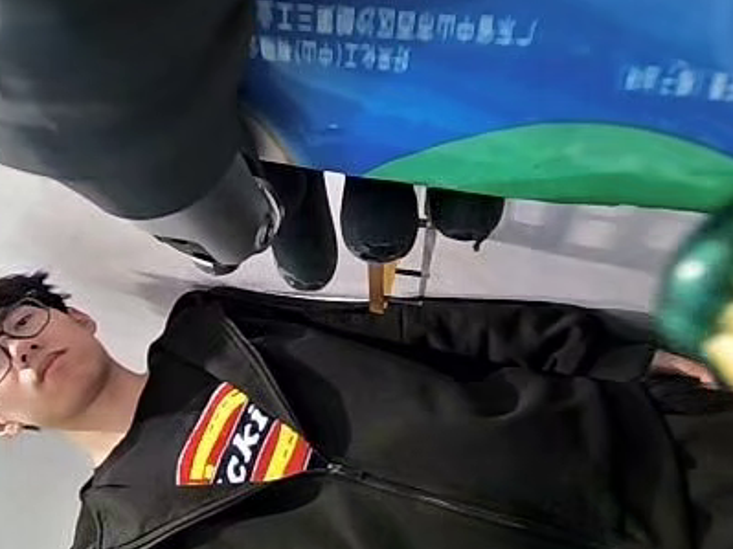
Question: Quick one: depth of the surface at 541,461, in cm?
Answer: Approx. 52.6 centimeters

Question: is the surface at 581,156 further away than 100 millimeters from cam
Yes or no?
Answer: No

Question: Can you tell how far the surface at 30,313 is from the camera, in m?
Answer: Approx. 0.652 meters

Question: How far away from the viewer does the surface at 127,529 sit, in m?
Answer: Approx. 0.560 meters

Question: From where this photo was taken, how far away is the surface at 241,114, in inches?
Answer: Approx. 3.2 inches

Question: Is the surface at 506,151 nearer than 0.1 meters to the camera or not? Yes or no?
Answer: Yes

